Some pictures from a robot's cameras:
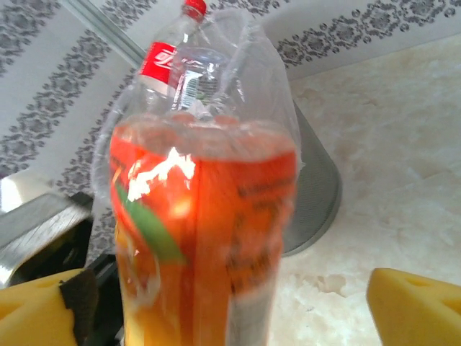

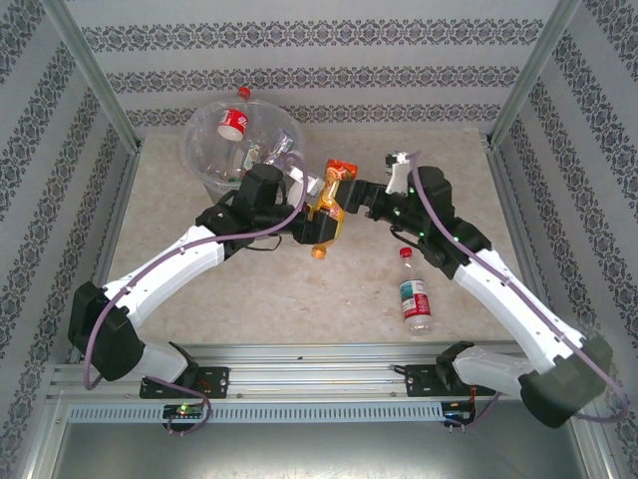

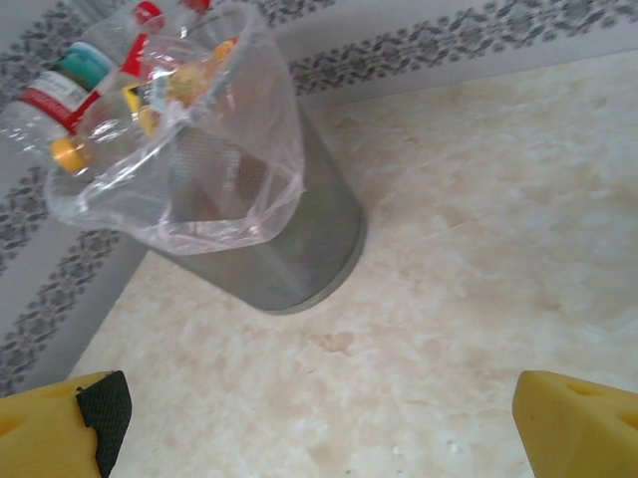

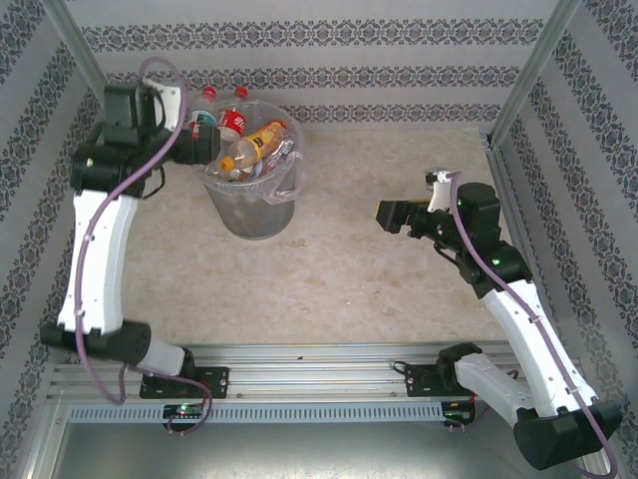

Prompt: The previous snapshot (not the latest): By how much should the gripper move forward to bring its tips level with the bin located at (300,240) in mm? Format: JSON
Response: {"result_mm": 312}

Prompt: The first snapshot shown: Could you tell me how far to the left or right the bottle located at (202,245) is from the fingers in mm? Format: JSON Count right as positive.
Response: {"right_mm": -9}

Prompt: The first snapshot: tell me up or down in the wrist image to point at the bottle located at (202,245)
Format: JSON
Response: {"result": "up"}

